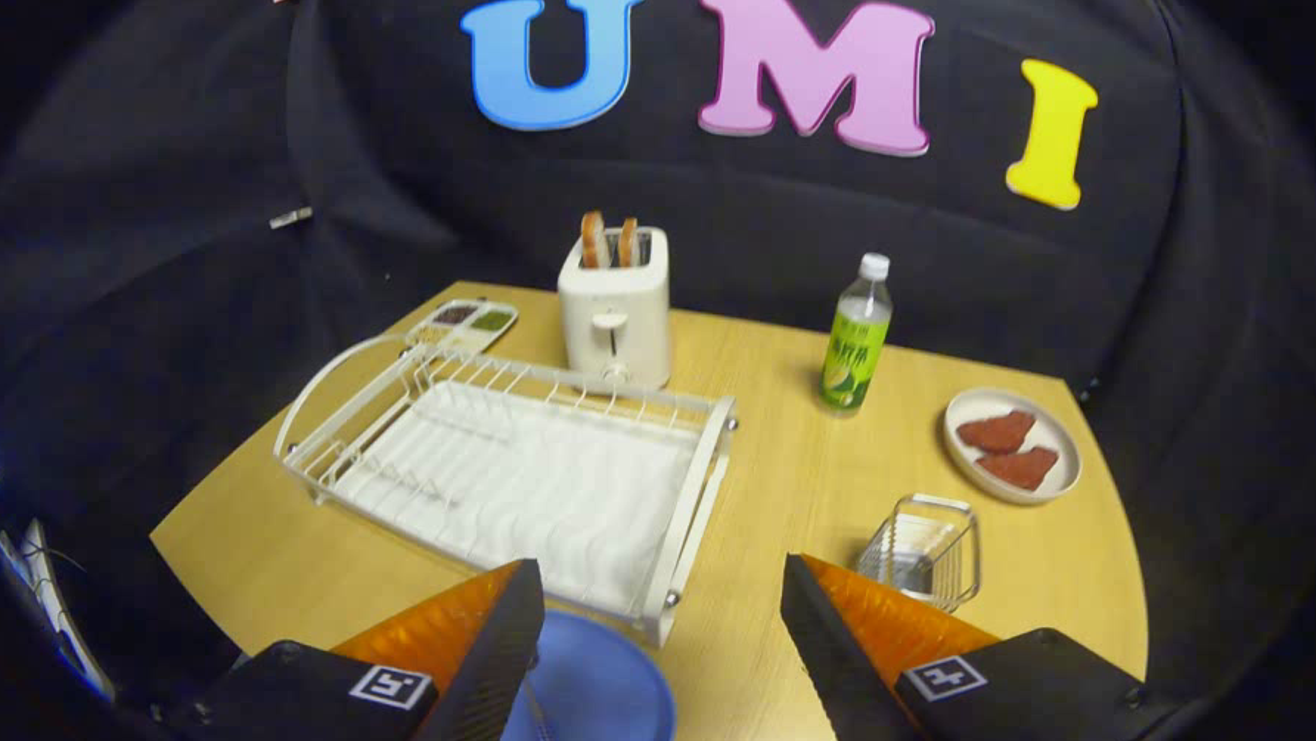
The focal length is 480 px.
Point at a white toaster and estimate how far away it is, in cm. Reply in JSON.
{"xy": [617, 340], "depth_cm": 52.5}
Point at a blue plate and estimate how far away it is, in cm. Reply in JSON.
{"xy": [604, 694], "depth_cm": 27.2}
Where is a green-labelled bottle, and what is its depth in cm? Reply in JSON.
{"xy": [860, 328], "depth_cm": 47.9}
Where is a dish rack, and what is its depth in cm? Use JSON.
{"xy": [506, 458], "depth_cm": 47.5}
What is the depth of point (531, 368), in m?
0.500
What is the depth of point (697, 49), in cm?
54.7
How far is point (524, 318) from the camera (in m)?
0.750
